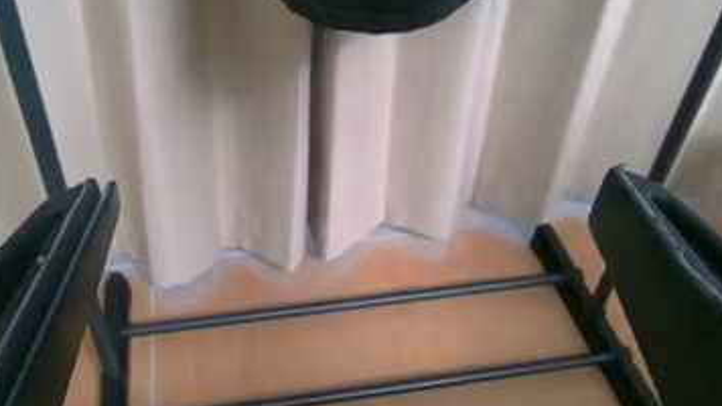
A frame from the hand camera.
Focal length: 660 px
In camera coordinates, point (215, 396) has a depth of 97.1 cm.
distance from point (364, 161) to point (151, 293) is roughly 43.4 cm
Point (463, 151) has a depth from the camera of 108.4 cm.
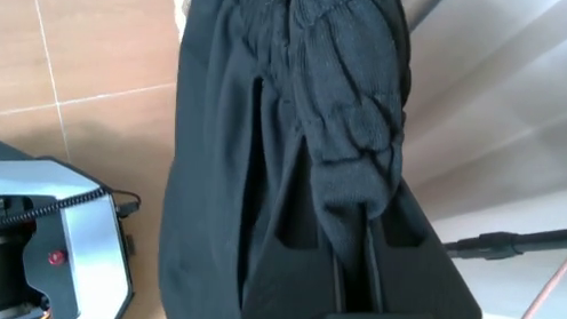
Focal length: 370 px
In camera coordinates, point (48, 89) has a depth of 114.6 cm.
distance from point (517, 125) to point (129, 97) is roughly 111.3 cm
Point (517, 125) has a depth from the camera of 66.1 cm.
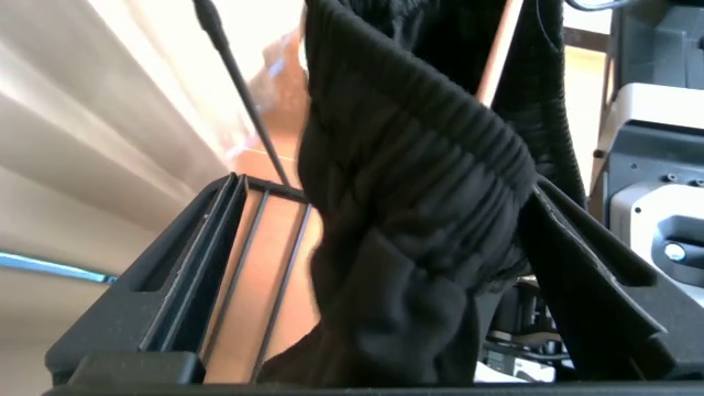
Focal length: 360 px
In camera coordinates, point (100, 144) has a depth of 68.8 cm.
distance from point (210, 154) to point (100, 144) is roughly 41.3 cm
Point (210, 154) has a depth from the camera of 109.5 cm.
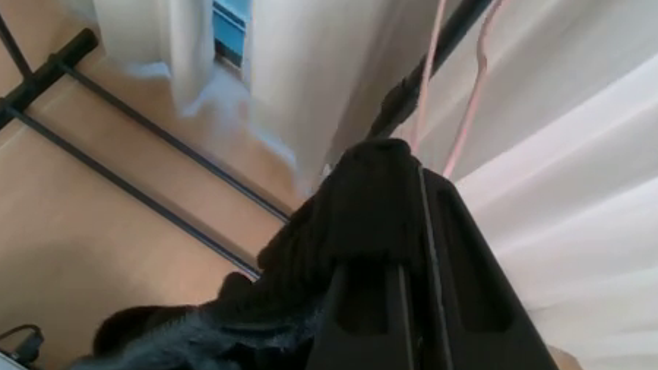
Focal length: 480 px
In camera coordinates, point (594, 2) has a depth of 55.1 cm.
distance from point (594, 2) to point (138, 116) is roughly 111.6 cm
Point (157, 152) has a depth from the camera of 128.8 cm.
